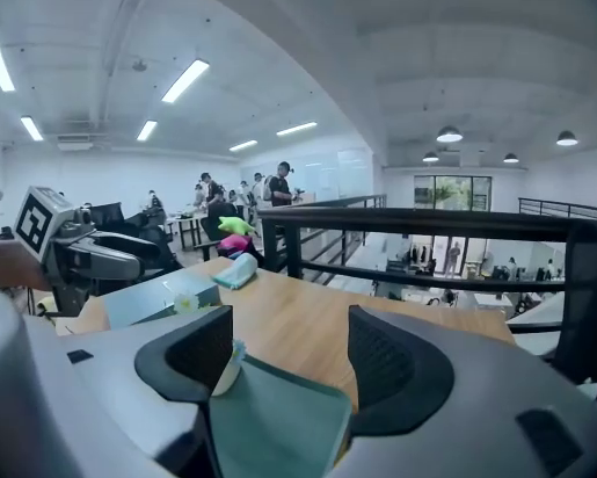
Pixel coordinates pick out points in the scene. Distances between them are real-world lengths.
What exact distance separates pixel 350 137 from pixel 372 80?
1.812m

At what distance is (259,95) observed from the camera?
3.375m

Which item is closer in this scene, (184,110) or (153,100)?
(153,100)

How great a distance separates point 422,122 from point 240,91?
4976 mm

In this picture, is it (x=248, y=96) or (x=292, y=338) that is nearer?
(x=292, y=338)

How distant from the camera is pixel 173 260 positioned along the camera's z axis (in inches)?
48.28

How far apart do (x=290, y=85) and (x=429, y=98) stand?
327.6cm

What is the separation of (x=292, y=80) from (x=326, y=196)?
10.270ft

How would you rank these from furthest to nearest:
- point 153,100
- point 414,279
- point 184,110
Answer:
1. point 184,110
2. point 153,100
3. point 414,279

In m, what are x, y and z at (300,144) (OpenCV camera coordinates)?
(0.087, -3.013, 5.128)

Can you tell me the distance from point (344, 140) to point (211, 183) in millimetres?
3756

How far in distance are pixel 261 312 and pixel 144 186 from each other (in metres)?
5.657

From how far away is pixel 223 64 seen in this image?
2135 mm

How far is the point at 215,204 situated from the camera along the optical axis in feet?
5.645

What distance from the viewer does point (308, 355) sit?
337 mm

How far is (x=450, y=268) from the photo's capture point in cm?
556.7

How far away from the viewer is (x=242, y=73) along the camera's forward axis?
250.0 cm

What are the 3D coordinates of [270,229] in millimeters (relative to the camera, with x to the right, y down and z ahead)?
(-135, -47, 846)

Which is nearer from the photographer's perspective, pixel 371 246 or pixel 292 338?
pixel 292 338

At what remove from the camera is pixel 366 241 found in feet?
10.188

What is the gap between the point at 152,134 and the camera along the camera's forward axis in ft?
11.820

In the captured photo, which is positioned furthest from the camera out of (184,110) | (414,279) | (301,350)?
(184,110)

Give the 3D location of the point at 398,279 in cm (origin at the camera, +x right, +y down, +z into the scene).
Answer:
(35.5, 14.8, 58.1)
